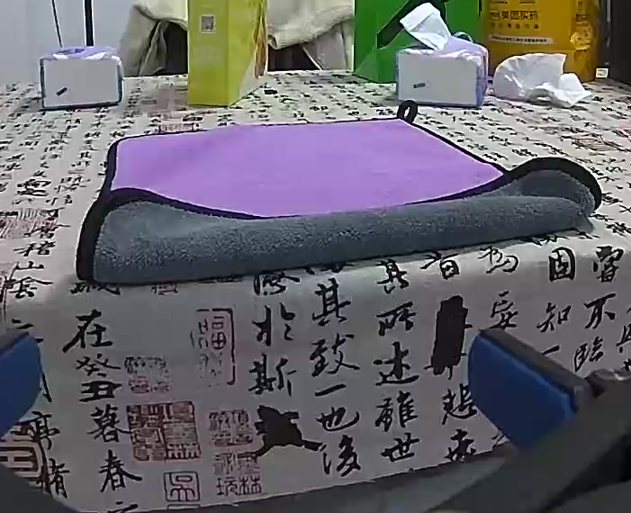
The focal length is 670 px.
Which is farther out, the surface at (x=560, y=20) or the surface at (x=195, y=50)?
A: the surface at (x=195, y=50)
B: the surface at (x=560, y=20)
B
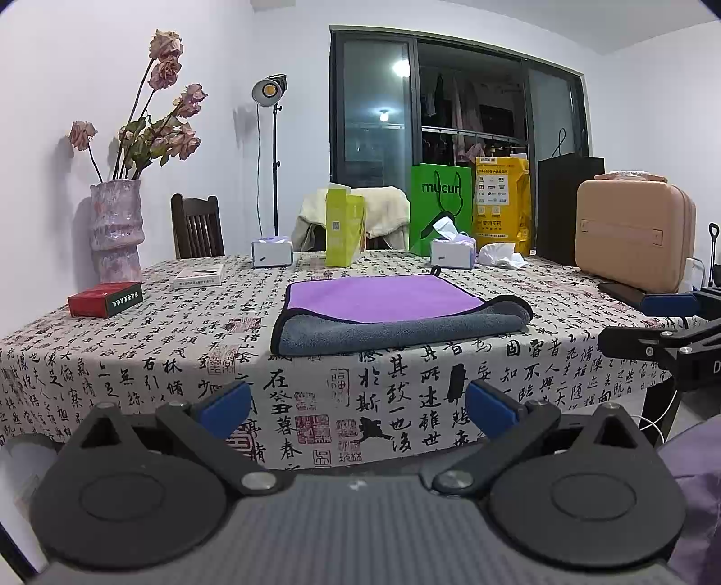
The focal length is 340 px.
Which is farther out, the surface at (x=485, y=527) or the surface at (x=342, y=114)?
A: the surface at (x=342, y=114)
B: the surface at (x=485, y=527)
A
